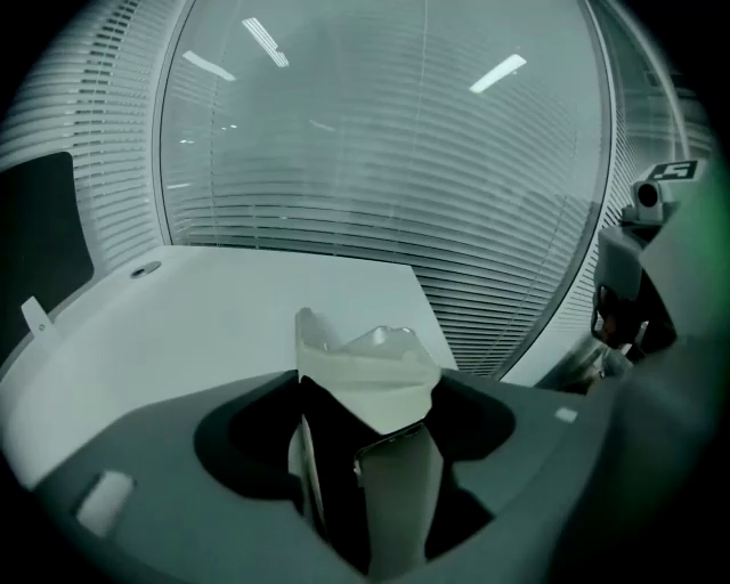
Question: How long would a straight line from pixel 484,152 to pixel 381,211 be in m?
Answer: Roughly 0.238 m.

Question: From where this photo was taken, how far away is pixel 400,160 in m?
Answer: Estimated at 0.263 m.

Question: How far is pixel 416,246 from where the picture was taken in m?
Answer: Somewhere near 0.348 m.

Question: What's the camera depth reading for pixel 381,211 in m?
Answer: 0.316 m.

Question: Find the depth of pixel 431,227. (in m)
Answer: Close to 0.327 m.

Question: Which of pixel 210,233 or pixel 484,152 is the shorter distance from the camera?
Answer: The closer one is pixel 484,152.

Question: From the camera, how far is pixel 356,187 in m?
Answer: Approximately 0.294 m.

